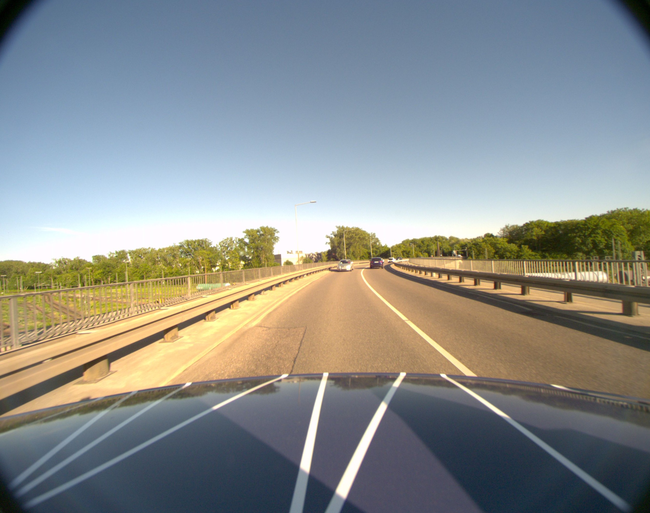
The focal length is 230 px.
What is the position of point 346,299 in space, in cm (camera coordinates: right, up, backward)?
(79, -159, -892)

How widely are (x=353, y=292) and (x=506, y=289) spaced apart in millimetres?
6227

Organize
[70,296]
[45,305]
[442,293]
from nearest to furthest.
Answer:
1. [45,305]
2. [70,296]
3. [442,293]

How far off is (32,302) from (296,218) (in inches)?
982

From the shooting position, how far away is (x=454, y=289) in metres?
10.5

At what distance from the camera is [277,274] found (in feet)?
65.6

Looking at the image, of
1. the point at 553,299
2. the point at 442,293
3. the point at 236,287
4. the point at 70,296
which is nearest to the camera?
the point at 70,296

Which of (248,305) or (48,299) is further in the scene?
(248,305)

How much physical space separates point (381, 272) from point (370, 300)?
1647cm

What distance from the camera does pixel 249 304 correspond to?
26.0 ft

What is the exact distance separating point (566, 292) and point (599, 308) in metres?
0.93

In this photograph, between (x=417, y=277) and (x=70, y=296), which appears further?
(x=417, y=277)

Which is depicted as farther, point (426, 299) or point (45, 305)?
point (426, 299)

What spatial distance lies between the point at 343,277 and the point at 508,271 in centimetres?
1106

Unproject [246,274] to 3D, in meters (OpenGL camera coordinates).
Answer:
(-4.96, -0.96, -14.11)

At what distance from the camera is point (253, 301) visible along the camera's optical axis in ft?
26.6

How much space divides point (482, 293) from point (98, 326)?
12.0 meters

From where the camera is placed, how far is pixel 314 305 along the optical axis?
8.06m

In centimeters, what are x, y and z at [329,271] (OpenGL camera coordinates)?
(44, -149, -2783)

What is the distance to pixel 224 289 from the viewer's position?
13.7 meters

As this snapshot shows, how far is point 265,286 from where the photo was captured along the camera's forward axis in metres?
8.96

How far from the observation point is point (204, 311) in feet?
16.0

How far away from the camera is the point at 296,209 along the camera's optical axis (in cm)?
2843
